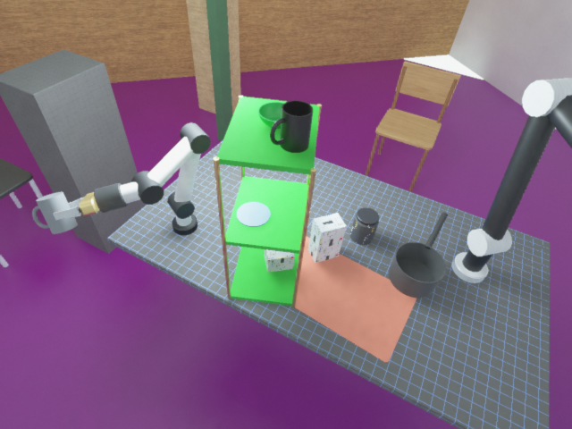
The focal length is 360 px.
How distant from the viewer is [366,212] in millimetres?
1324

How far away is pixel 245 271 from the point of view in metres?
1.241

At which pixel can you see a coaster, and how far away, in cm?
(253, 214), 104.2 cm

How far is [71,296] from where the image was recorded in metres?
2.160

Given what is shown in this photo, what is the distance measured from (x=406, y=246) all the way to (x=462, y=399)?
0.490 meters

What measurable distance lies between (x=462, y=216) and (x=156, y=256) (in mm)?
1224

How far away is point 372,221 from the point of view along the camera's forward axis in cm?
129.4

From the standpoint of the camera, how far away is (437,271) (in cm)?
126.3

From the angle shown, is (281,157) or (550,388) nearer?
(281,157)

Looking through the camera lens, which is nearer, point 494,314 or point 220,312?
point 494,314

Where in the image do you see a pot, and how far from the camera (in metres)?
(418, 265), 1.316 metres

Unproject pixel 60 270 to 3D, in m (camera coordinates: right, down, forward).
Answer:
(-1.418, 0.351, 2.279)

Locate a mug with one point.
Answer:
(49, 209)

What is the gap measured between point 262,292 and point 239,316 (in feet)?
3.372

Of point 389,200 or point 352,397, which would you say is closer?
point 389,200

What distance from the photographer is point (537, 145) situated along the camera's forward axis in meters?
0.966

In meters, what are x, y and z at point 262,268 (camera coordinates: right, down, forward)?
(-0.082, 0.187, 1.253)

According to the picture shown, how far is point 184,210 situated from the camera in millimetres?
1272

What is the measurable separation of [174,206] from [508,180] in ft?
3.466

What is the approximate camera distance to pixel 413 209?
152.8 cm
